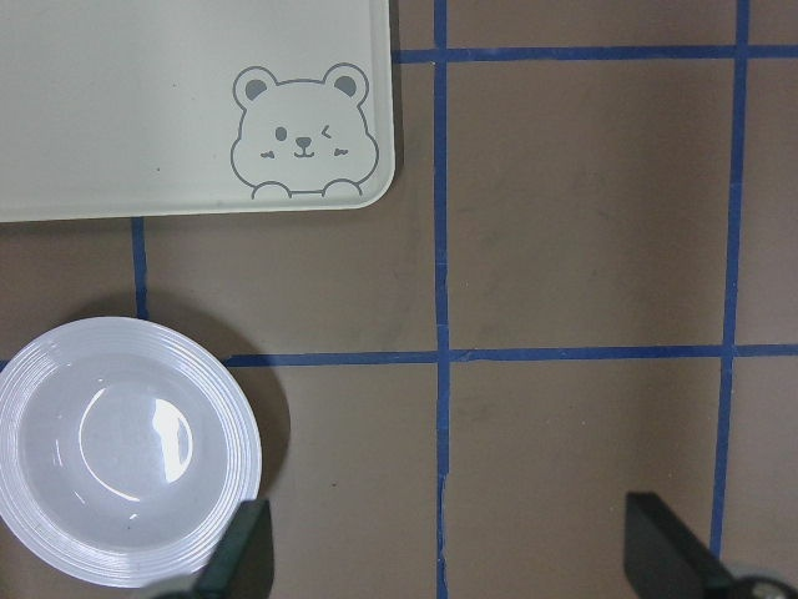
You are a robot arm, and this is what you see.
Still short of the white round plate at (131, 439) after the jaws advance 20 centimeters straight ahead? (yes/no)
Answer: Yes.
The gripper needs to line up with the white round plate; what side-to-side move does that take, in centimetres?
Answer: left 23.7
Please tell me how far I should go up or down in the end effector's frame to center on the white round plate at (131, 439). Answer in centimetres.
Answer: down 8.7
